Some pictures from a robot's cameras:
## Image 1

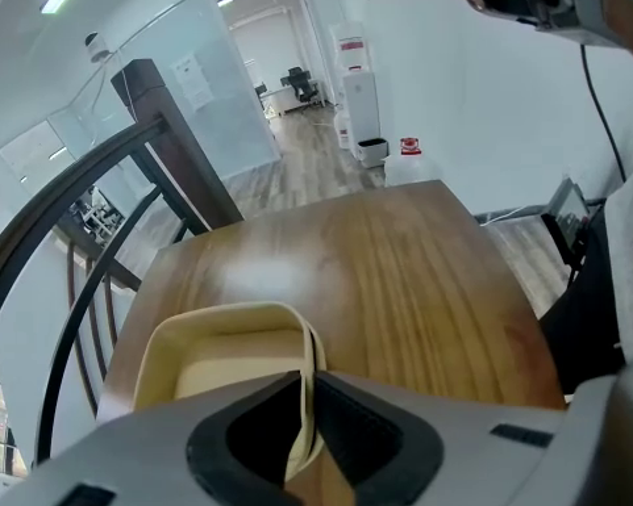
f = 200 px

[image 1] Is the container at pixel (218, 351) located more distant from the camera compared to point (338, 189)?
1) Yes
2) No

2

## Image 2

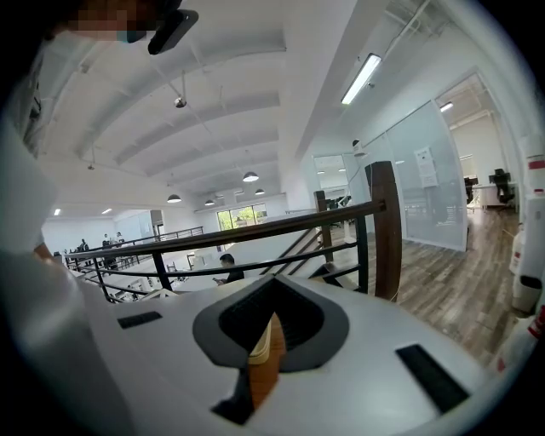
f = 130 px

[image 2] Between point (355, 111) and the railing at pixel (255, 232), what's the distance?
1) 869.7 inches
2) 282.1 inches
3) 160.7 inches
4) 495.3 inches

3

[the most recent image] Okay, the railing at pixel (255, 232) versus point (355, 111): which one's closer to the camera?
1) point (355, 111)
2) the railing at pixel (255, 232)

2

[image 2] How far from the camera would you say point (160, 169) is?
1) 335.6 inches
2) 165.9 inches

2

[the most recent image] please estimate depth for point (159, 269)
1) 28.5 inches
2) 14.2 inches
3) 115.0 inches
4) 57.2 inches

1

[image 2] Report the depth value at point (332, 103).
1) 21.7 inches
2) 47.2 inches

2

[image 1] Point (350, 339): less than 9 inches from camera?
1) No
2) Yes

2

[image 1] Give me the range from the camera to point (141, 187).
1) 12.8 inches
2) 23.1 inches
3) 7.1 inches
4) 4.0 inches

2

